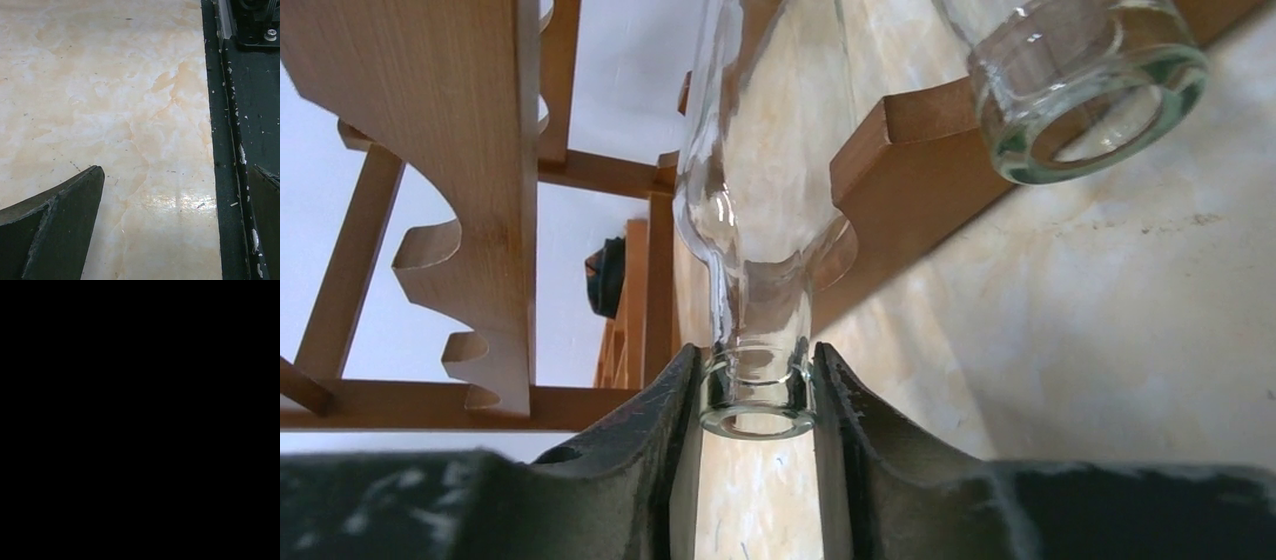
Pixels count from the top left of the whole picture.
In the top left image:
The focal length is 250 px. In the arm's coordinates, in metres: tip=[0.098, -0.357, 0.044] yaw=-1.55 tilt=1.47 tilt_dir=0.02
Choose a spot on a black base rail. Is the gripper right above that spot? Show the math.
Black base rail: pixel (273, 128)
Spot straight below the gripper: (174, 195)
Offset right in the image ≈ 0.082 m
Offset up in the image ≈ 0.059 m
Image right, in the arm's axes = (cos(yaw), sin(yaw)) = (cos(-1.55), sin(-1.55)) = (0.021, -1.000)
Image up, in the arm's axes = (-sin(yaw), cos(yaw)) = (1.000, 0.021)
Move = offset right × image right + offset up × image up = 0.082 × (0.021, -1.000) + 0.059 × (1.000, 0.021) = (0.061, -0.081) m
Goal = tip + move = (0.098, -0.357) + (0.061, -0.081) = (0.159, -0.438) m
Distance to move = √(0.061² + (-0.081)²) = 0.101 m
Lined up (within 0.02 m)? 0.101 ≥ 0.02, so no
